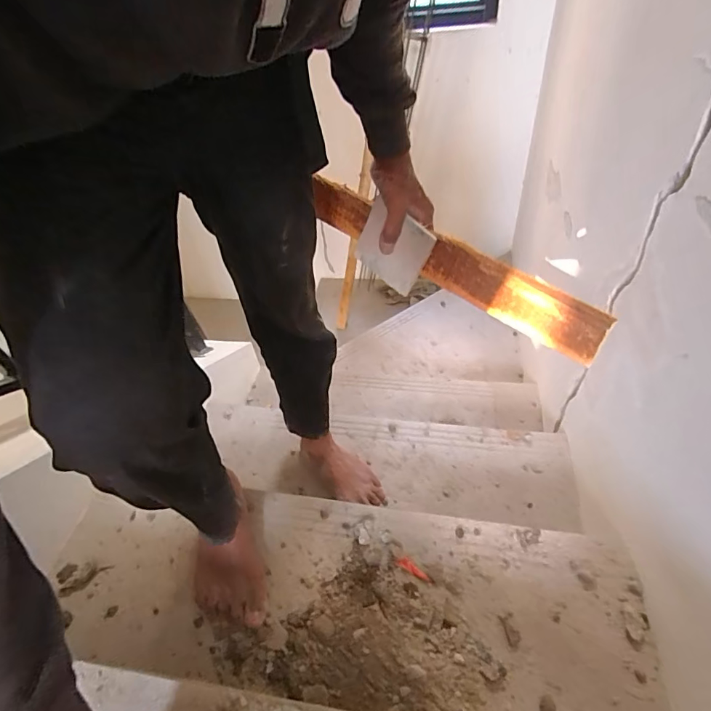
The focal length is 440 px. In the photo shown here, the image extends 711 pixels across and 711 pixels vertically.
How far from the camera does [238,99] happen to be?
0.407m

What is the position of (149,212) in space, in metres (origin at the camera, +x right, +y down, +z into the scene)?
(-0.168, -0.116, 0.360)

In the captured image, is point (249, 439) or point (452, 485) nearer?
point (452, 485)

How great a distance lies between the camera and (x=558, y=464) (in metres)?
0.887

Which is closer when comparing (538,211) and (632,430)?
(632,430)

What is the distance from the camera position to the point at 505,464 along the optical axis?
2.971ft

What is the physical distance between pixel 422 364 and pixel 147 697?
1268 millimetres

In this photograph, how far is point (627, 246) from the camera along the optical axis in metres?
0.680

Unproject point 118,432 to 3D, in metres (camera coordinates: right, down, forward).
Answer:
(-0.159, 0.052, 0.297)

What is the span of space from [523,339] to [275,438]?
3.167 ft

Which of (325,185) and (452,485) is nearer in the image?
(325,185)

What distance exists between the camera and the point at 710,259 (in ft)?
1.520

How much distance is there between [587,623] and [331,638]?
12.66 inches

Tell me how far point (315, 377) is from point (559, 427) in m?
0.572

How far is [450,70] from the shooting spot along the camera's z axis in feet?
4.965

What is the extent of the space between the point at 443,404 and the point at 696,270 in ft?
2.573

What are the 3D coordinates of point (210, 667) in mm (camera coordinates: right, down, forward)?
(-187, 402, 569)

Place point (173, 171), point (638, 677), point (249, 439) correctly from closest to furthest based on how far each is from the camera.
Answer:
point (173, 171), point (638, 677), point (249, 439)

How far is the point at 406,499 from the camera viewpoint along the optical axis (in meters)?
0.876

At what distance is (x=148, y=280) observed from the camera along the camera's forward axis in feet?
1.114

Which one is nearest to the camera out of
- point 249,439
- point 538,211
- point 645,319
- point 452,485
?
point 645,319

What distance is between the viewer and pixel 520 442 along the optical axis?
0.932 meters

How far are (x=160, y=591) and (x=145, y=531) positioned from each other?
10.1 cm
